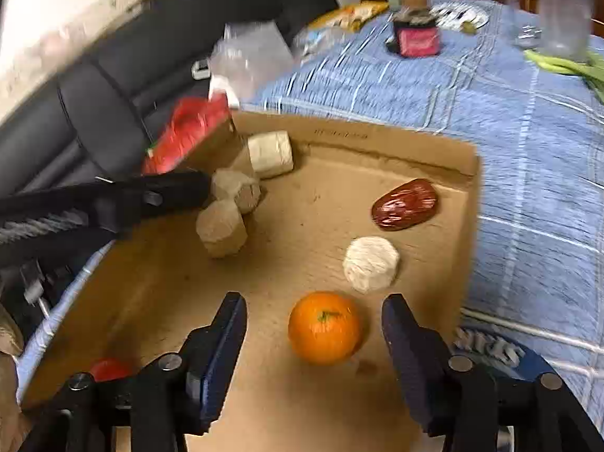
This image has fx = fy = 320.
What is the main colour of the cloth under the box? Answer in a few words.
blue
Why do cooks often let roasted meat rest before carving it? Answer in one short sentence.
Resting helps the meat keep more of its juices when it is cut.
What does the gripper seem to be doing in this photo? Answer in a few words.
reaching for a small orange fruit
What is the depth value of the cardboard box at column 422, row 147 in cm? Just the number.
20.0
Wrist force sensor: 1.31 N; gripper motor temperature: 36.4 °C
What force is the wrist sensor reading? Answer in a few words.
1.31 N
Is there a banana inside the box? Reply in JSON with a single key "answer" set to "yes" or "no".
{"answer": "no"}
